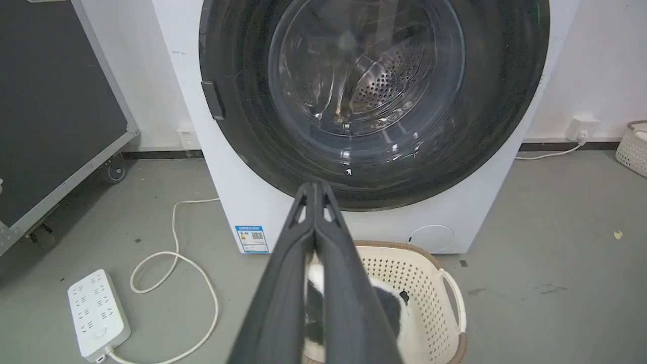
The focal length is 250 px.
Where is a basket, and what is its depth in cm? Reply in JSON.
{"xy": [398, 263], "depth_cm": 55.0}
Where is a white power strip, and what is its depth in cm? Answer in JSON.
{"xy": [102, 326], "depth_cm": 53.9}
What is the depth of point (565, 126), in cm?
97.1
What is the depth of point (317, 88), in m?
0.442
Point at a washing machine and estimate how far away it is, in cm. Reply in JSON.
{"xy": [367, 95], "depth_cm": 44.7}
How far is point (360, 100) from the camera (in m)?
0.453
